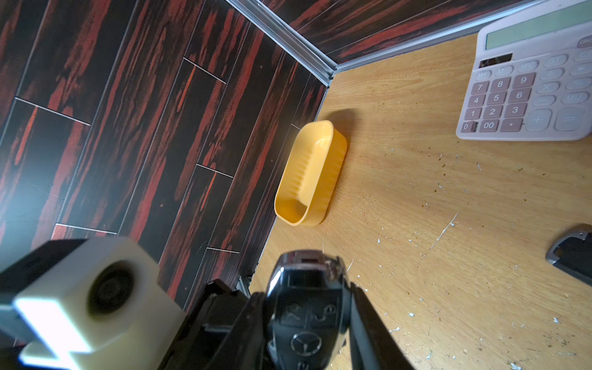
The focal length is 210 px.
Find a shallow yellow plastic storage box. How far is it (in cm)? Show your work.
Pixel: (333, 179)
Edge pixels: (294, 225), (329, 121)
Span in the image = √((329 - 294)² + (225 - 121)²) = 110 px
True span ≈ 24.5 cm
Depth = focal length · true span / span in the image = 210 · 24.5 / 110 = 46.8 cm
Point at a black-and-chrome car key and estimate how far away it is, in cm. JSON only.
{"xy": [307, 323], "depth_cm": 8.0}
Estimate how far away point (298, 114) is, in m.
0.708
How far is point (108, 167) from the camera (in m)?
0.497
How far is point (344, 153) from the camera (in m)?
0.486
